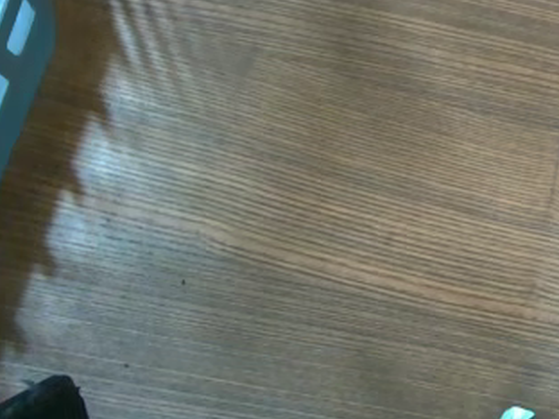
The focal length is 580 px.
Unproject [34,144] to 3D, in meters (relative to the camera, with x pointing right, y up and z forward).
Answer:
(-0.111, 0.031, 0.292)

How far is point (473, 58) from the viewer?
0.284 metres

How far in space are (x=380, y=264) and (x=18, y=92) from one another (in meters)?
0.175

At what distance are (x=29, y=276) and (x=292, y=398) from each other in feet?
0.435

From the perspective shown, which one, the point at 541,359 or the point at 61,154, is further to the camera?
the point at 61,154

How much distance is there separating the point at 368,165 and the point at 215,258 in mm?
85

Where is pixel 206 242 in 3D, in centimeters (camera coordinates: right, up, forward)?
(-3.2, -1.6, 28.4)

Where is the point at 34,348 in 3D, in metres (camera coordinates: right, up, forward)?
(-0.108, -0.063, 0.285)

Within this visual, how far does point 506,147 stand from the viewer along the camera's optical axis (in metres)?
0.279

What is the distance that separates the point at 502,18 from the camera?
11.21 inches

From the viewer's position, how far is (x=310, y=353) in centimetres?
27.7

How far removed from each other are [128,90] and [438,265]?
171mm

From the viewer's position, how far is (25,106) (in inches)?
11.10

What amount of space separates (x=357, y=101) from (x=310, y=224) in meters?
0.065

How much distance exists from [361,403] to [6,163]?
0.653 feet

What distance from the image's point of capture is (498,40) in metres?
0.284

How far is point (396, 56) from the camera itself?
28.6 cm

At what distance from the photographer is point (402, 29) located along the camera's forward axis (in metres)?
0.287

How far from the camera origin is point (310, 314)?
27.9 cm
